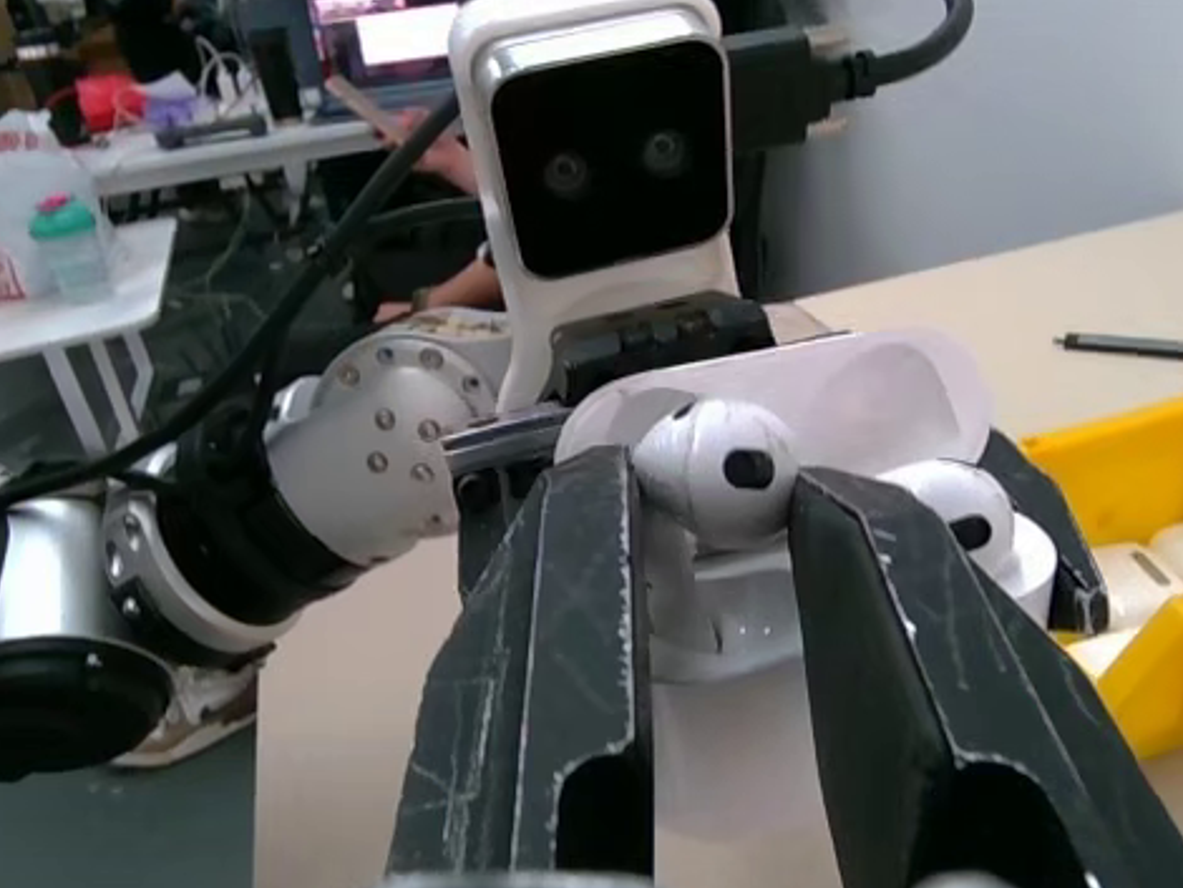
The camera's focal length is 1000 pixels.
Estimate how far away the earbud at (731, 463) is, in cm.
10.4
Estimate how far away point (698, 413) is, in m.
0.10
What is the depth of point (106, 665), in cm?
27.2
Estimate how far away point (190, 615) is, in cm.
27.9
